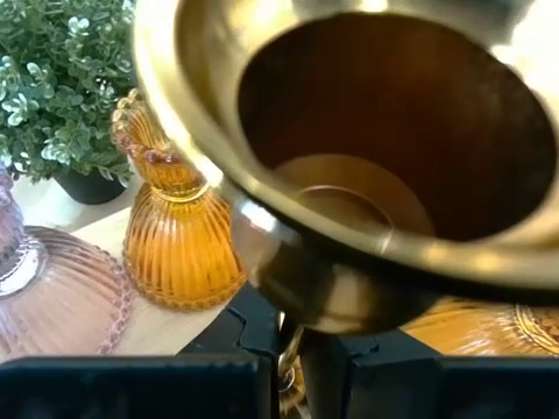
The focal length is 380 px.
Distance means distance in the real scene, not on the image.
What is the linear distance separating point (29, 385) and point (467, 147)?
0.081 m

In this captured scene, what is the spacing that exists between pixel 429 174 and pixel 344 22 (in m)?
0.035

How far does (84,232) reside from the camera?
0.185 m

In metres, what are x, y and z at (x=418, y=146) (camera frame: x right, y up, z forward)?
(0.029, 0.013, 0.083)

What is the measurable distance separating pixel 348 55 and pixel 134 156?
2.67 inches

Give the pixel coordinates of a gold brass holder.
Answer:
[365,163]

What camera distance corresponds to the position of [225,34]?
0.064 meters

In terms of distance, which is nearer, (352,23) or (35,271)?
(352,23)

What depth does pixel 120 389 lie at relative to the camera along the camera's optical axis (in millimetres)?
34

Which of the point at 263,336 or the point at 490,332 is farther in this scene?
the point at 490,332

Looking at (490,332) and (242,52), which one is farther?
(490,332)

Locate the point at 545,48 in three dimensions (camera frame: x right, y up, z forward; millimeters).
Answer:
(49, 30, 73)

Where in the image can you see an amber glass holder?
(172,221)

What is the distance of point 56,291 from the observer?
13.3 cm

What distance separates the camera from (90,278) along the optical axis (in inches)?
5.79

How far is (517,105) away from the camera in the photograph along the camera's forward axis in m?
0.074

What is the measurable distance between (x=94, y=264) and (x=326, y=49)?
0.423 ft

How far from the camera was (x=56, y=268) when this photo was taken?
13.3 cm

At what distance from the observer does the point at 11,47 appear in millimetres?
213

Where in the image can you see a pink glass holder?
[4, 274]
